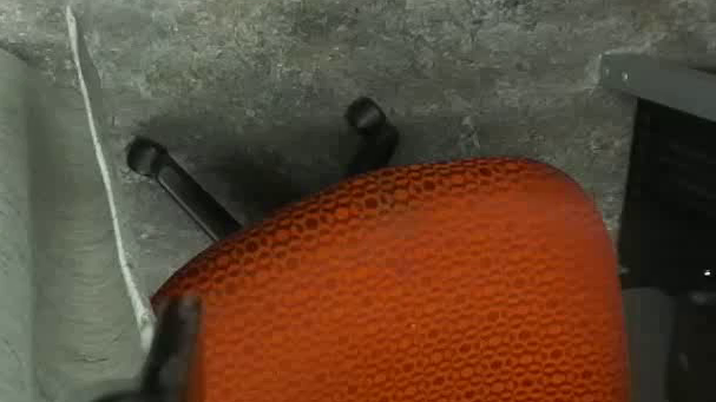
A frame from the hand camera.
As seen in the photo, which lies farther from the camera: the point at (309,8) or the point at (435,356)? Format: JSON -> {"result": "point at (309,8)"}
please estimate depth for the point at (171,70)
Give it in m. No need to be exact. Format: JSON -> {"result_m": 1.2}
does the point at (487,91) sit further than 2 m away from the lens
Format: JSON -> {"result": false}
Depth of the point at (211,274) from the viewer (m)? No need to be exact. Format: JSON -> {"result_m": 0.8}
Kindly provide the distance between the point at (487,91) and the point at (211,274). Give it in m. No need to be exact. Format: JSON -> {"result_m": 0.7}
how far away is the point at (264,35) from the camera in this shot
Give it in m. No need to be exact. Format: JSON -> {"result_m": 1.2}
